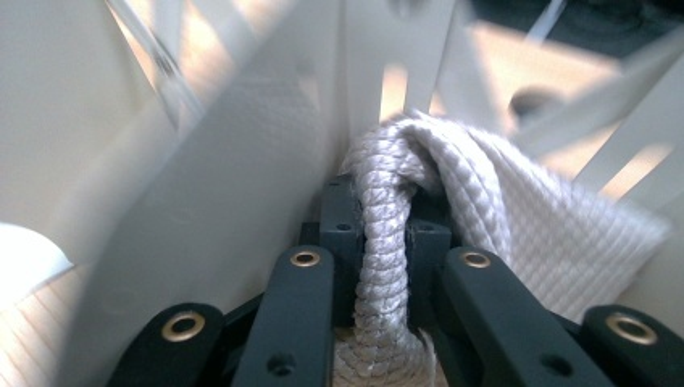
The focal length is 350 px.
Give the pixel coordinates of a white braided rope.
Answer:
(387, 266)

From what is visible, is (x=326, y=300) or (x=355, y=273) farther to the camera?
(x=355, y=273)

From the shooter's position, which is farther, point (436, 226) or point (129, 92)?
point (129, 92)

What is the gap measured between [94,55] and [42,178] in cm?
5.2

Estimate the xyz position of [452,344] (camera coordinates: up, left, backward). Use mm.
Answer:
(-30, -22, -70)

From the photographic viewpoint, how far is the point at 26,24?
0.11 m

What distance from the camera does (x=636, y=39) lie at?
4.416 feet

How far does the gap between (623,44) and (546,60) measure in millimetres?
1457

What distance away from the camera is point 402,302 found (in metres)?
0.08

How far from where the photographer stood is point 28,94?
120 millimetres

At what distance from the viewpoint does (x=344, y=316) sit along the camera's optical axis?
83 millimetres

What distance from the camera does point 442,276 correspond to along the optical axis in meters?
0.08

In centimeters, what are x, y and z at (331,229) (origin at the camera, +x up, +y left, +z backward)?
(-0.8, 0.2, -7.9)

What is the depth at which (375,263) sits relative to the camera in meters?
0.08

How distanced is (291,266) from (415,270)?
3.0 cm

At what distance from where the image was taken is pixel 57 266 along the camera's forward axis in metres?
0.20

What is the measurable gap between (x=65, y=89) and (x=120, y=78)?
0.79 inches

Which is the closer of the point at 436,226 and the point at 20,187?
the point at 436,226
